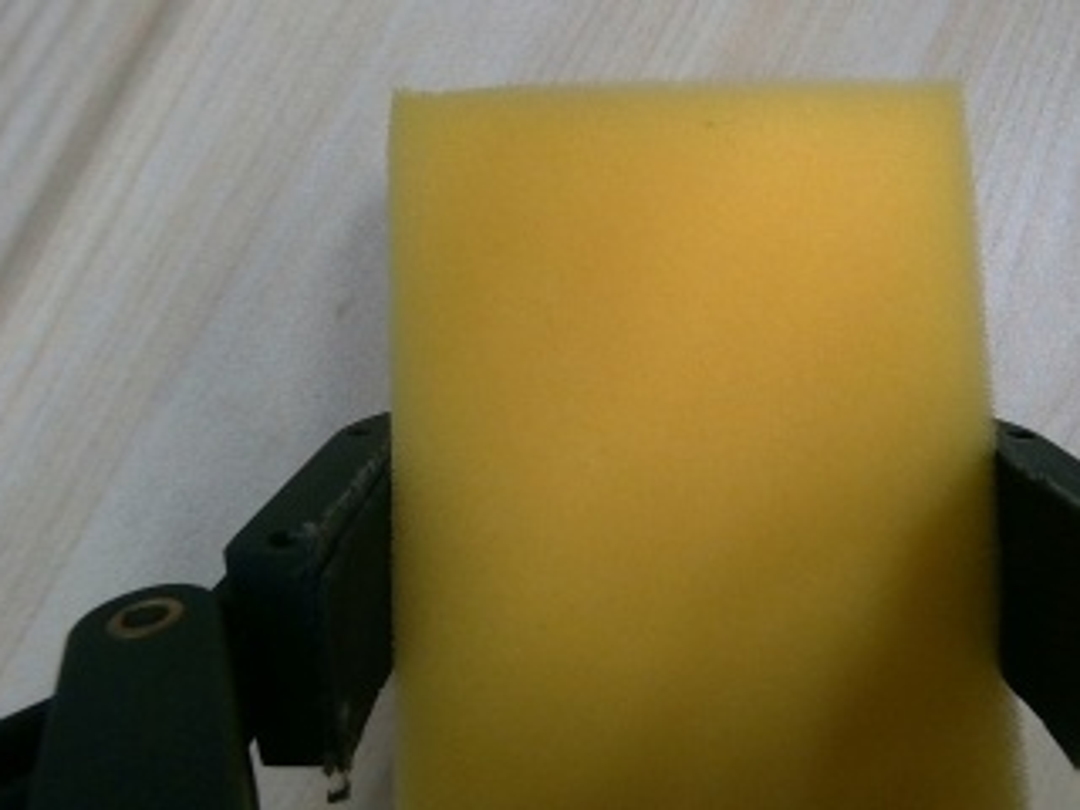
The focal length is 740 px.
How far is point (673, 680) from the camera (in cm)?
7.5
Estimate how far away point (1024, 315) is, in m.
0.120
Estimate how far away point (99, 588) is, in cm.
10.9
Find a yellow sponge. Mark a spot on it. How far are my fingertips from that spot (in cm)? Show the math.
Where the fingertips would meet: pixel (676, 454), depth: about 11.4 cm
Yellow sponge: pixel (696, 632), depth: about 7.5 cm
Ahead = object depth - fingertip depth = 7.5 - 11.4 = -3.9 cm
Right of the fingertips: about -0.1 cm
Down from the fingertips: about 1.6 cm
Total distance = sqrt(ahead^2 + right^2 + down^2) = sqrt((-3.9)^2 + (-0.1)^2 + 1.6^2) = 4.2 cm
